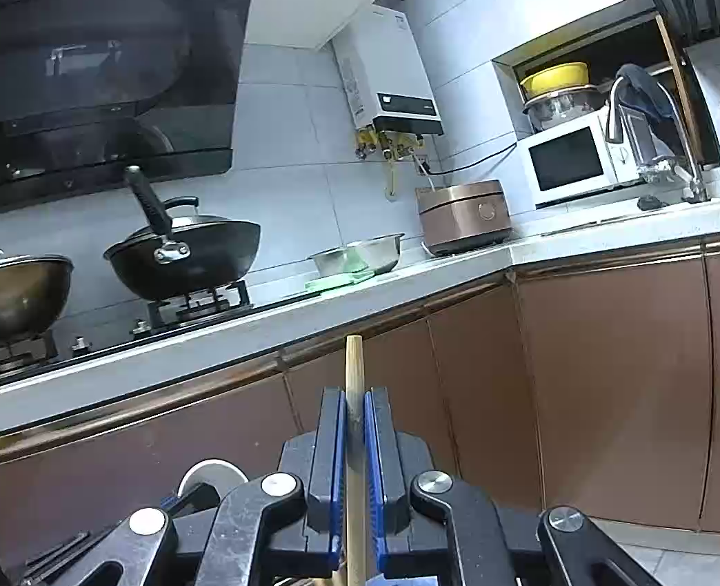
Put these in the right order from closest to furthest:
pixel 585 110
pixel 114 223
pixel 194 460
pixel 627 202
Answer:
pixel 194 460, pixel 114 223, pixel 627 202, pixel 585 110

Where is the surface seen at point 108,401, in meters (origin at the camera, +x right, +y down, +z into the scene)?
(-0.290, 0.126, 0.418)

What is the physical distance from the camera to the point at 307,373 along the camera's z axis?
1.924 ft

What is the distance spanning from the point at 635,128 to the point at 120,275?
1354mm

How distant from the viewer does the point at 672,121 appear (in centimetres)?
86.4

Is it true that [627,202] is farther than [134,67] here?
Yes

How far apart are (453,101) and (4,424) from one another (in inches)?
66.21

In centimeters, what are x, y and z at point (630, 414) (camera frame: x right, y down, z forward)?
(57.9, 25.9, 74.9)

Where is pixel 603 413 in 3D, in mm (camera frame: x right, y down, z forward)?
(540, 267, 804)

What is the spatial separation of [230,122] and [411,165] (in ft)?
2.503

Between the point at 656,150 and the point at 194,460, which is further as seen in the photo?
the point at 656,150

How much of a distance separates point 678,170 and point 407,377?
0.915m

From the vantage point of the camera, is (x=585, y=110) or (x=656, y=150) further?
(x=585, y=110)

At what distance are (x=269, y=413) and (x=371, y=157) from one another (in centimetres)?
112.0

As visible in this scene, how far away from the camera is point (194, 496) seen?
0.182m

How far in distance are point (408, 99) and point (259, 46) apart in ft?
1.819

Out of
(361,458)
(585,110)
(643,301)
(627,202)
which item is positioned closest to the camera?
(361,458)

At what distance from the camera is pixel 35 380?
0.363m

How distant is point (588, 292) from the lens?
2.581 feet

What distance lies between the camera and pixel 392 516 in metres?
0.067

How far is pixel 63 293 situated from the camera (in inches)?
23.68

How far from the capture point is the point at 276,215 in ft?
3.989

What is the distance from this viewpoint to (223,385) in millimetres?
510
